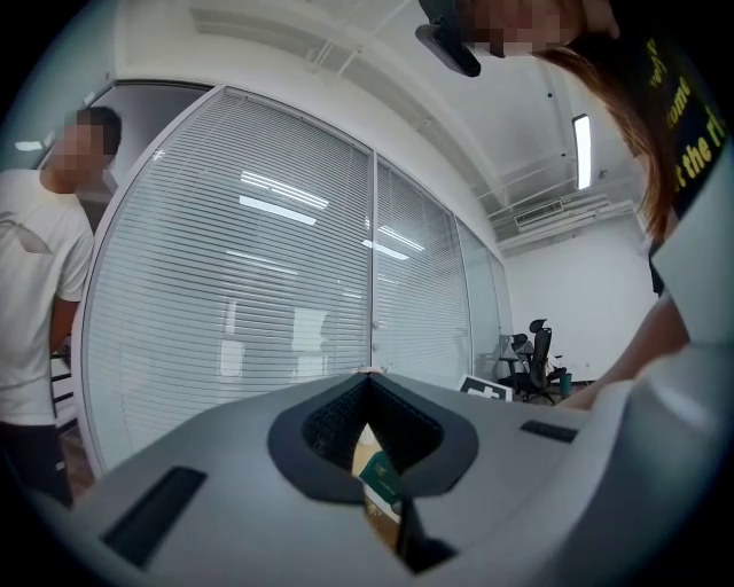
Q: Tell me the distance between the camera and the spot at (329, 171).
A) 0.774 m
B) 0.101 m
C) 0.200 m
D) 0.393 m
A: A
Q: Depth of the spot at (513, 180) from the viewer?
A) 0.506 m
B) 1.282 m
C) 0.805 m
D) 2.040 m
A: D
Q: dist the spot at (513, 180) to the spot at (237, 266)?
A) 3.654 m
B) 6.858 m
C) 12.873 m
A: A
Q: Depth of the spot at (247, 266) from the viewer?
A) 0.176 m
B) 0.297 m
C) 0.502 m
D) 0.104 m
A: C
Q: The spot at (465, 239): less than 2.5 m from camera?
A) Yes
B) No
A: A
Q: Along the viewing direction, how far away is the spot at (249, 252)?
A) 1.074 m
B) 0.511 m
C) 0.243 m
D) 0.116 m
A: B
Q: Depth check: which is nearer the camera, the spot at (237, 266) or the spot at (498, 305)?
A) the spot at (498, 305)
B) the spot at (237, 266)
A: B
